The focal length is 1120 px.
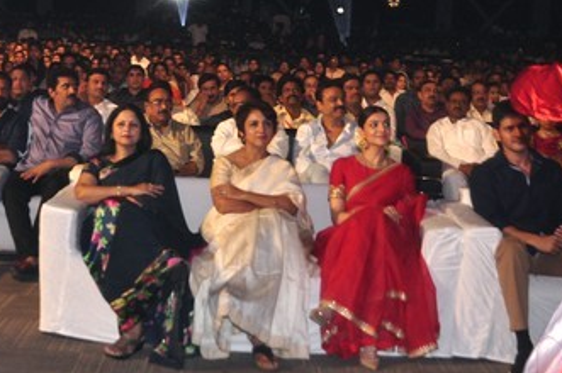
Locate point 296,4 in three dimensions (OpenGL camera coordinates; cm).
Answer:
(38, 469, -2876)

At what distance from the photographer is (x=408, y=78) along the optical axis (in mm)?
12761

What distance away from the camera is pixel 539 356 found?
2644 mm

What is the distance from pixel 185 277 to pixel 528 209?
1488 millimetres

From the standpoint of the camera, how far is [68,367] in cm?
465

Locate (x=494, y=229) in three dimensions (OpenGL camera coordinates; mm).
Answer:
(926, -188, -4955)

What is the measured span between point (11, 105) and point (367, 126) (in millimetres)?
2831

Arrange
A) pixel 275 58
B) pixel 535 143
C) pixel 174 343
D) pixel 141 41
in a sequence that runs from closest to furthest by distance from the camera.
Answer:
1. pixel 174 343
2. pixel 535 143
3. pixel 275 58
4. pixel 141 41

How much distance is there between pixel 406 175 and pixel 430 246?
1.10ft

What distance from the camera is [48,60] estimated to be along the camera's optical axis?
1532cm

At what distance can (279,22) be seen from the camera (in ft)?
87.0

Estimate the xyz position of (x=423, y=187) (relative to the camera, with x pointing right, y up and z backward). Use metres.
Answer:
(0.92, 0.00, -7.37)

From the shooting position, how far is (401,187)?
5036 millimetres

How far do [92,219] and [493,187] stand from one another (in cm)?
177

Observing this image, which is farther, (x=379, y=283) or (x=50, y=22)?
(x=50, y=22)

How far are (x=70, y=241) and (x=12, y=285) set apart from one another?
1.19 metres

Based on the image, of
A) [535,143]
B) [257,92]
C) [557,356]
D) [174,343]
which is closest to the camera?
[557,356]

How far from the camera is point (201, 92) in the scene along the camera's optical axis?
862cm

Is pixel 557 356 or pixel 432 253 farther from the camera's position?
pixel 432 253

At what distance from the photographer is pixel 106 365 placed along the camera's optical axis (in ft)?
15.5

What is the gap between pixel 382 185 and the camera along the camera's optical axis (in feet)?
16.4

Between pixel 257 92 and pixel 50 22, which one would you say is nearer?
pixel 257 92

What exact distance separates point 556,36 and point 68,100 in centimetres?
2086
